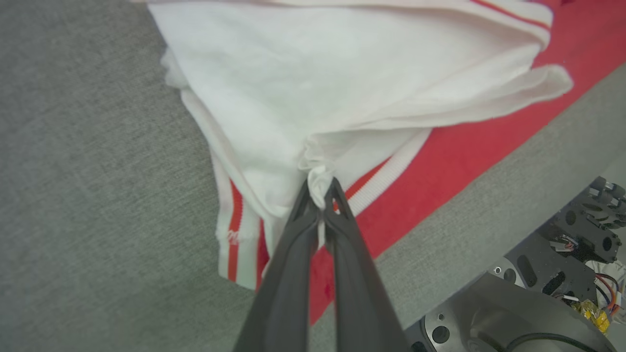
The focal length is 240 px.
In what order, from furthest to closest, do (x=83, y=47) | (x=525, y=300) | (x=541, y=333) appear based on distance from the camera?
(x=525, y=300), (x=541, y=333), (x=83, y=47)

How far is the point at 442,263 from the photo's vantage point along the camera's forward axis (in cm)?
11.7

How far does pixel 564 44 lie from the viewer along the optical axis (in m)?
0.122

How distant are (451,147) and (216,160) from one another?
0.108m

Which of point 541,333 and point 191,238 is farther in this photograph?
point 541,333

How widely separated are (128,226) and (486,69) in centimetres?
16.7

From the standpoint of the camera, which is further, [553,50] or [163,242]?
[553,50]

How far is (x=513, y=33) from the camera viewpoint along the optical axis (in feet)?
0.366

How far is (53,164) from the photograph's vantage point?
8.3cm

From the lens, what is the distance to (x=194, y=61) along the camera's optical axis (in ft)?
0.295

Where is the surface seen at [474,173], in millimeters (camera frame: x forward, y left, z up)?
(119, -82, -3)

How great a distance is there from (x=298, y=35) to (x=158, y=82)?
0.057m

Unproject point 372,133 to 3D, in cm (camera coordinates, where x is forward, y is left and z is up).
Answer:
(10.5, -2.7, 1.5)

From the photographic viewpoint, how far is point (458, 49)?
0.109 meters

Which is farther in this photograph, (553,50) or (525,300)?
(525,300)

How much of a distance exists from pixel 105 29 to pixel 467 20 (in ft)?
0.497

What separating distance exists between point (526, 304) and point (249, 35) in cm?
36.2

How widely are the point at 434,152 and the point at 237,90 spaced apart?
93mm

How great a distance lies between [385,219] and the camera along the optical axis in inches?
4.36

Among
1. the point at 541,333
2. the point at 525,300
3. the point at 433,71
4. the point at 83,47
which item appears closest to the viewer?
the point at 83,47

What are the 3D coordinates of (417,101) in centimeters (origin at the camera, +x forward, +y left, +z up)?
(10.6, -4.7, 3.0)

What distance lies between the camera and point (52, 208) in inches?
3.27

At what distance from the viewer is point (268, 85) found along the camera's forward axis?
0.096 meters
